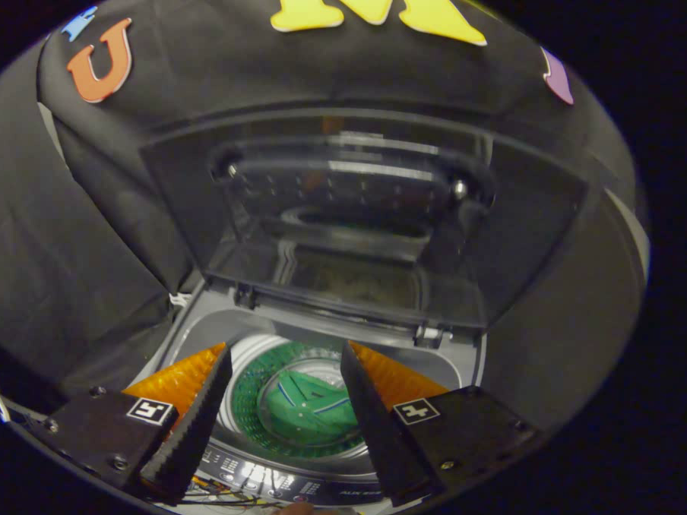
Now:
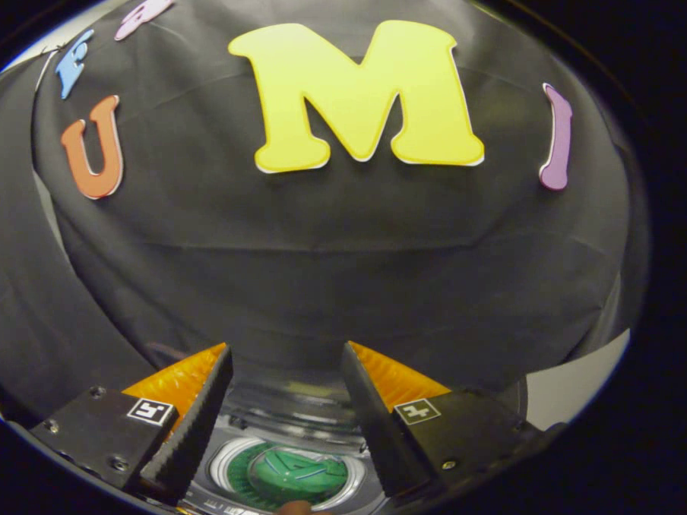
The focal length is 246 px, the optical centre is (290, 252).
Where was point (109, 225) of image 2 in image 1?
[113, 123]
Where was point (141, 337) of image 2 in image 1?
[146, 246]
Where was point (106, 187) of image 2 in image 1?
[110, 87]
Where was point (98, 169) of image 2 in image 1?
[104, 74]
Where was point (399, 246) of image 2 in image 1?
[422, 100]
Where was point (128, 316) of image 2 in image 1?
[134, 222]
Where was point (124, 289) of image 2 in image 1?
[128, 191]
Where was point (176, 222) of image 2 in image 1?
[185, 95]
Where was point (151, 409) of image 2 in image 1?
on the gripper
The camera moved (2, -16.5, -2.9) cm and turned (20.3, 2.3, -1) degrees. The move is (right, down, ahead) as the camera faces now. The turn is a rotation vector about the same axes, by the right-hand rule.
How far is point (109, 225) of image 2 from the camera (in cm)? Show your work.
In image 1: (113, 123)
Lens distortion: too large to triangulate
Estimated depth ≈ 59.7 cm
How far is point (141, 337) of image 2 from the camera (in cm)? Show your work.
In image 1: (146, 246)
Lens distortion: too large to triangulate
Estimated depth ≈ 85.8 cm
